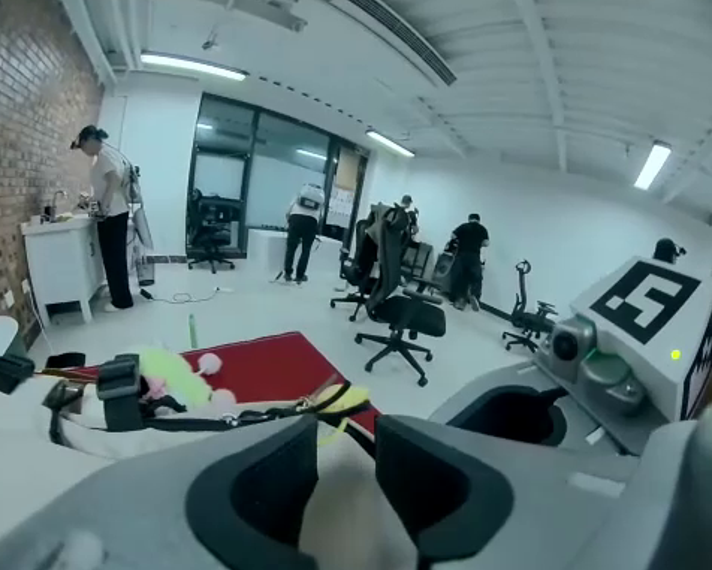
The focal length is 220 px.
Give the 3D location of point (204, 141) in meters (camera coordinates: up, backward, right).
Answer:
(2.249, -2.745, -2.254)

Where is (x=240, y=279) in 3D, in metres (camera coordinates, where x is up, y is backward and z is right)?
(0.095, -2.690, -1.481)

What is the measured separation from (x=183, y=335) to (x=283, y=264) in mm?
2014

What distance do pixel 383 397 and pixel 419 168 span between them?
4.734 meters

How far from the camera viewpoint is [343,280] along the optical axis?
11.567 ft

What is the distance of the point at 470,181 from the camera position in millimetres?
3907

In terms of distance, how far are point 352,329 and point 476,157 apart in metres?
4.079

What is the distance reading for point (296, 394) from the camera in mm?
265

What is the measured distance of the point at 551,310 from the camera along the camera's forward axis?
85.46 inches

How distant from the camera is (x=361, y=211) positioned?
508.0 centimetres

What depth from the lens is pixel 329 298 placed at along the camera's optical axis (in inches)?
106.99

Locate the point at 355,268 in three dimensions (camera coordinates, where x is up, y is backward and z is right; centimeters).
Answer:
(16.1, -219.5, -0.6)

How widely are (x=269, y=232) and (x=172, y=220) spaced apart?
1468mm

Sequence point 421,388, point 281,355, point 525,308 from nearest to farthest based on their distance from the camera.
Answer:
point 281,355 → point 421,388 → point 525,308

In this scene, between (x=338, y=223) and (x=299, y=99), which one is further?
(x=338, y=223)

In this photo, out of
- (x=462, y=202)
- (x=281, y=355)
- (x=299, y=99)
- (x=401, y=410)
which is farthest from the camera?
(x=462, y=202)

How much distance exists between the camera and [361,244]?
2.096m

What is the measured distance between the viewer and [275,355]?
0.322m

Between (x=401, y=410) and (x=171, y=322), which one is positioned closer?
(x=401, y=410)

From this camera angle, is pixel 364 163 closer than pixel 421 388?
No

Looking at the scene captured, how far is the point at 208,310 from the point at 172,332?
1.526ft

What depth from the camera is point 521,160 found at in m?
3.289

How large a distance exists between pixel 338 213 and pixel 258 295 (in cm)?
303.9
